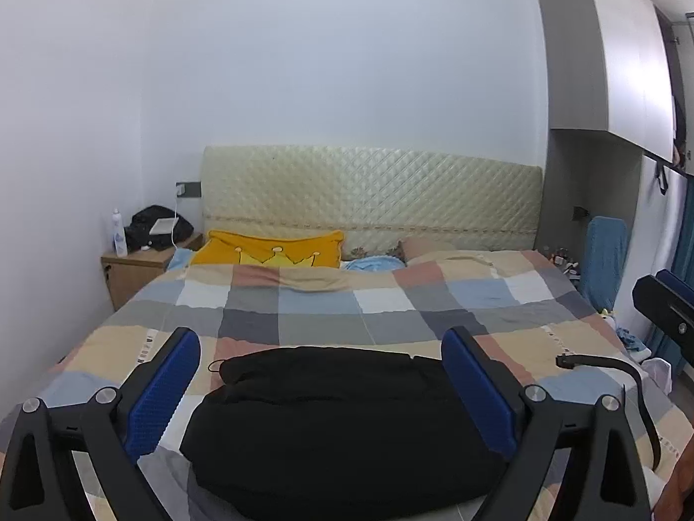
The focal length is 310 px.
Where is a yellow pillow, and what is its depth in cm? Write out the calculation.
Pixel: (271, 249)
Edges: (200, 248), (341, 249)
Size in pixels = sqrt((341 - 200)^2 + (249 - 248)^2) = 141 px
Physical size ≈ 61.2 cm
Distance from the camera = focal length * physical size / size in pixels = 310 * 61.2 / 141 = 134.6 cm
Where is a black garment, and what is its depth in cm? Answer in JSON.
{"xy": [341, 427], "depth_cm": 36.6}
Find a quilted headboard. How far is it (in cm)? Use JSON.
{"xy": [371, 197], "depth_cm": 138.1}
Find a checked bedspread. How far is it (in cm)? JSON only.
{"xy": [376, 312], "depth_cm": 94.8}
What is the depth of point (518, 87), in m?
1.250
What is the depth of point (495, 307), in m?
0.949
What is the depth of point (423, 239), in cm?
135.5
